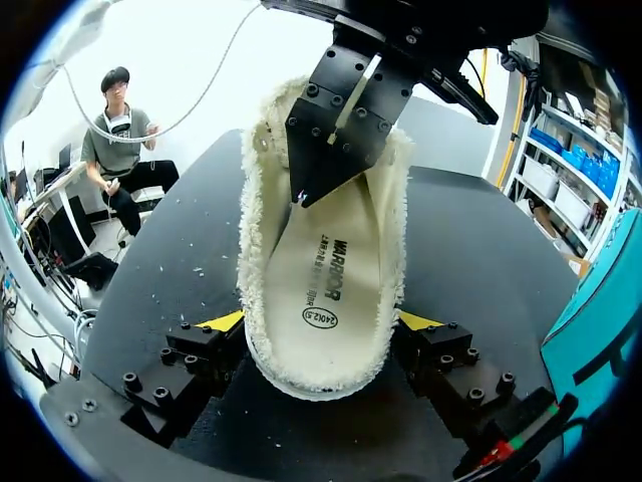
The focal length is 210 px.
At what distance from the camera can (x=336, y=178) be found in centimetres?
9.7

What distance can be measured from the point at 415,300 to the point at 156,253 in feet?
0.749

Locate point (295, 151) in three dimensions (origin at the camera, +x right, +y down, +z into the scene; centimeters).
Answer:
(-1.2, -4.1, 9.2)

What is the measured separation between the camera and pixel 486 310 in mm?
130

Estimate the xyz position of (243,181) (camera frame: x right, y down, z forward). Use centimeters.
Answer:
(-10.8, -8.0, 27.0)

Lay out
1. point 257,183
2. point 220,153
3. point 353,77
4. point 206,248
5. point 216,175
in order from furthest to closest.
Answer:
1. point 220,153
2. point 216,175
3. point 206,248
4. point 257,183
5. point 353,77

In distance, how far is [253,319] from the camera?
8.0 cm

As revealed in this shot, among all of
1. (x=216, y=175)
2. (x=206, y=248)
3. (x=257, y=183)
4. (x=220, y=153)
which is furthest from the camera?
(x=220, y=153)

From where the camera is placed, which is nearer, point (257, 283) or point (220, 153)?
point (257, 283)

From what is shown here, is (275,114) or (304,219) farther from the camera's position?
(304,219)

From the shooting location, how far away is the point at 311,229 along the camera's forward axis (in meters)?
0.139

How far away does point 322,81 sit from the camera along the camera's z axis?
0.077 metres

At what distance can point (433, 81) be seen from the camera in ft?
0.243

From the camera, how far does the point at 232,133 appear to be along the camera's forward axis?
54.5cm

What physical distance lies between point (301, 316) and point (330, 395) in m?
0.041

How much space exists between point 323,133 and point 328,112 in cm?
1.0

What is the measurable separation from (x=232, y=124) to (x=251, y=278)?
155.1 cm

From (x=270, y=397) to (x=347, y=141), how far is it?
5.26 inches

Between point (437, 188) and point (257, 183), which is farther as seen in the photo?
point (437, 188)

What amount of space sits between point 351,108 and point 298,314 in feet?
0.338

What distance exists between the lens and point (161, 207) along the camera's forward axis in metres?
0.216

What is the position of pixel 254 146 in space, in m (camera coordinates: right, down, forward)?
(-0.036, -0.049, 0.100)

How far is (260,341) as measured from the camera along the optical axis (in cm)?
7.6
